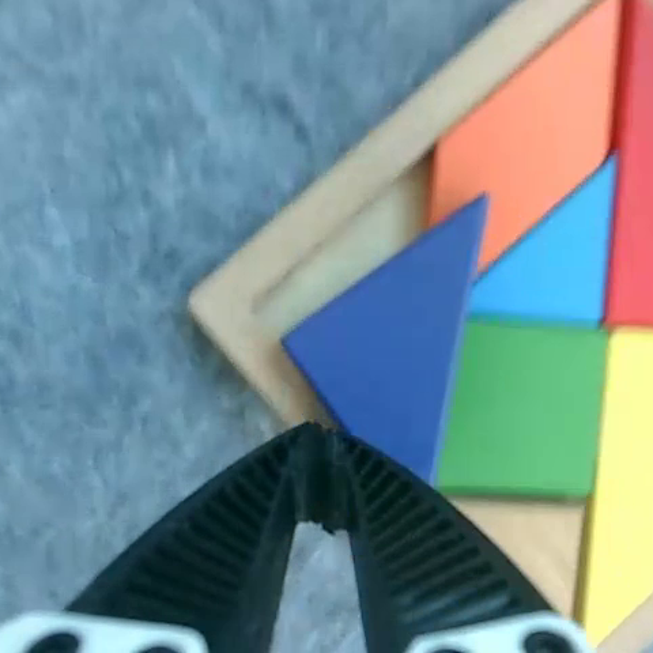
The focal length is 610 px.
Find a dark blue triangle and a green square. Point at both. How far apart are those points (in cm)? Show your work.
Dark blue triangle: at (378, 347), depth ≈ 11.7 cm
Green square: at (524, 425), depth ≈ 12.7 cm
Difference in the image plane ≈ 3.4 cm
Depth difference = 12.7 - 11.7 = 1.0 cm
Straight-line distance = sqrt(difference in the image plane^2 + depth difference^2) = sqrt(3.4^2 + 1.0^2) = 3.5 cm
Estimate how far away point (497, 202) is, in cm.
12.4
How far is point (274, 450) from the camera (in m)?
0.111
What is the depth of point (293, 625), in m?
0.136
